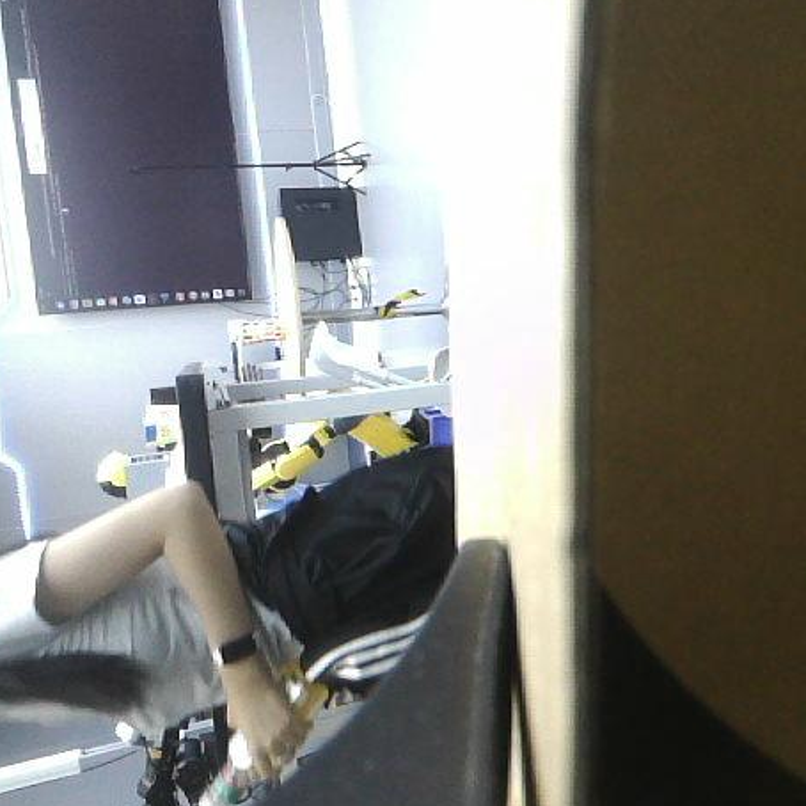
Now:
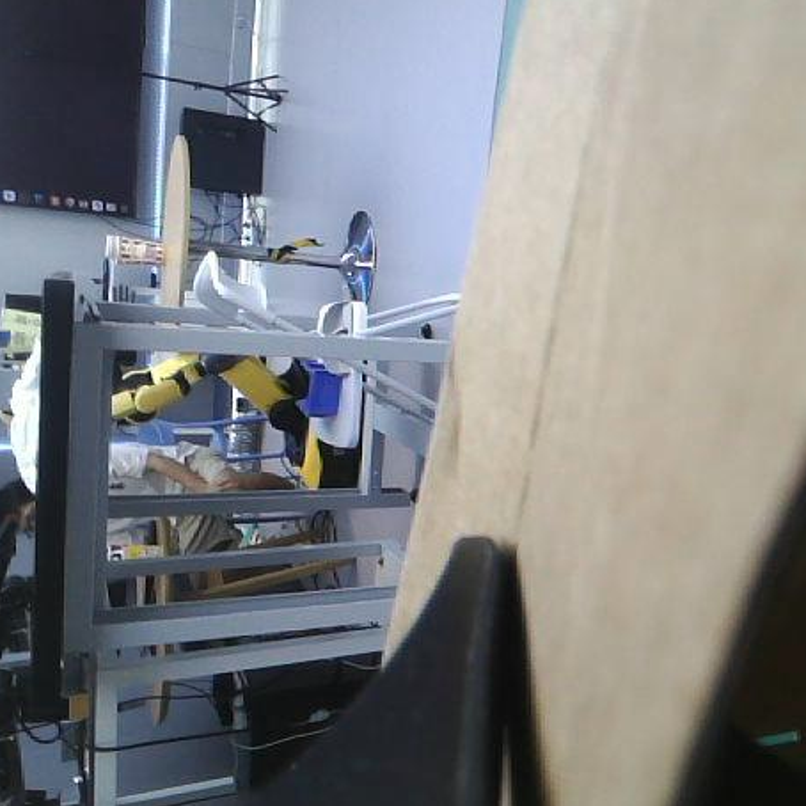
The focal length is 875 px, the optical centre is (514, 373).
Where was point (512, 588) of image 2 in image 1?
on the gripper
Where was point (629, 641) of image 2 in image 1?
moved
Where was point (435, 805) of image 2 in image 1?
on the gripper
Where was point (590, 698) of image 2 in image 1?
moved
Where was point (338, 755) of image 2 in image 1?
on the gripper
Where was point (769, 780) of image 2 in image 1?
on the gripper
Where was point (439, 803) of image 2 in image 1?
on the gripper
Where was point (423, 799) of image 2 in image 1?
on the gripper
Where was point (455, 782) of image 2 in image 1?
on the gripper
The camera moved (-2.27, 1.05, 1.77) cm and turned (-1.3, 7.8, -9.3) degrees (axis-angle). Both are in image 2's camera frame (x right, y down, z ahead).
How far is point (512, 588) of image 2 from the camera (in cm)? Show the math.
Same point in image 1: it moves with the camera, so can't triangulate
Estimated depth: about 9.8 cm
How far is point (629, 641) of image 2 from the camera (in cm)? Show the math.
Same point in image 1: it moved, so can't triangulate
Estimated depth: about 6.7 cm
